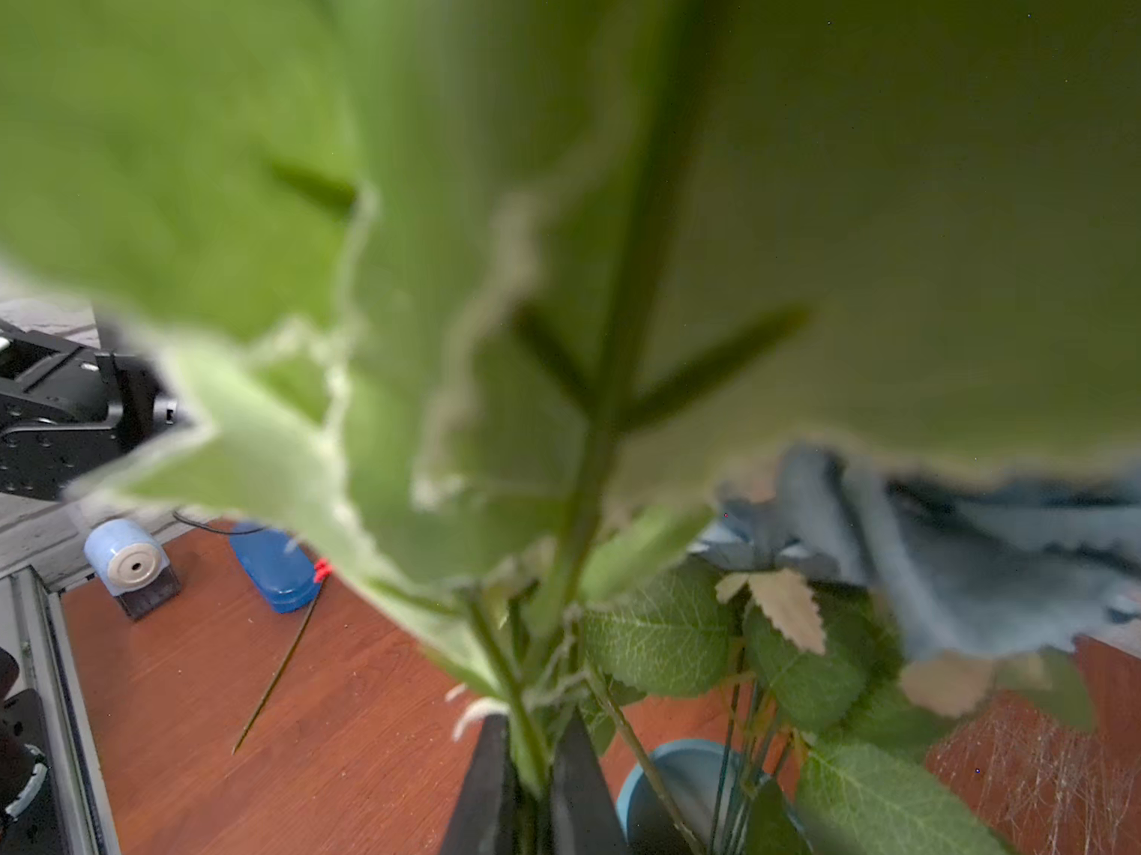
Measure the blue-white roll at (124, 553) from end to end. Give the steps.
Physical size ≈ 7.6 cm
Opposite edges: (104, 523), (146, 585)
Apparent size = √((146 - 104)² + (585 - 523)²) = 75 px
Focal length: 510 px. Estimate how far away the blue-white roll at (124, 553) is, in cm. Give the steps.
Depth = focal length · physical size / apparent size = 510 · 7.6 / 75 = 51.7 cm
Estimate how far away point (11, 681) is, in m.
0.39
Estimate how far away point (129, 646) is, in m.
0.53
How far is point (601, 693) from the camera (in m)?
0.17
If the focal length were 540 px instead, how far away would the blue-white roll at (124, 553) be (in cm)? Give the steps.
Depth = focal length · physical size / apparent size = 540 · 7.6 / 75 = 54.7 cm
